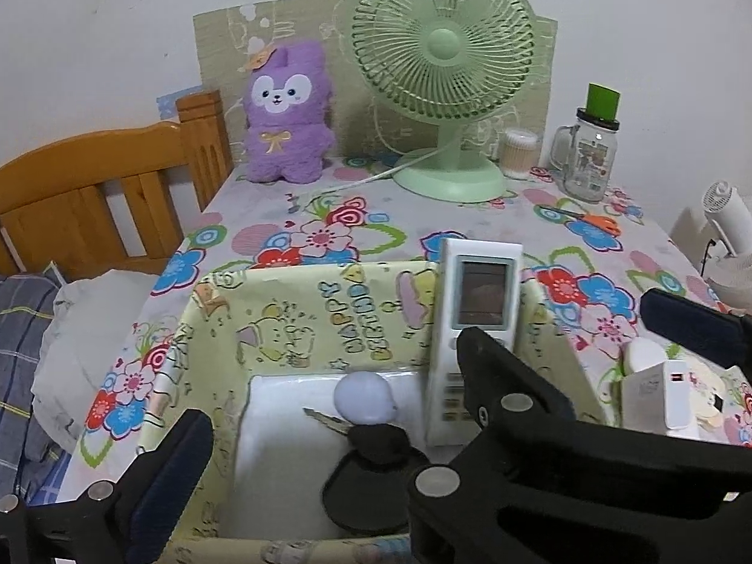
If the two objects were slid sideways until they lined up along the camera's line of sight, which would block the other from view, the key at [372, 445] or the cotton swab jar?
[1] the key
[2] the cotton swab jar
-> [1]
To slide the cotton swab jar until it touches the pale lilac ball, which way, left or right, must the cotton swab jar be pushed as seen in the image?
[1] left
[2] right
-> [1]
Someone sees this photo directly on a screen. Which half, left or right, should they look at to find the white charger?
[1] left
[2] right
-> [2]
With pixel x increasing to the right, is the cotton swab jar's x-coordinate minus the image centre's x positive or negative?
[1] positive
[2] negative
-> [1]
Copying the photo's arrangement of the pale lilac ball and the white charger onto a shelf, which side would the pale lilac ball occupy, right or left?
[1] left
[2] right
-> [1]
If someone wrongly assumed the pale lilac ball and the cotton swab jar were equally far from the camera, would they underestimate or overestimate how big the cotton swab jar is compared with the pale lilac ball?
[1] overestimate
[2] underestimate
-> [2]
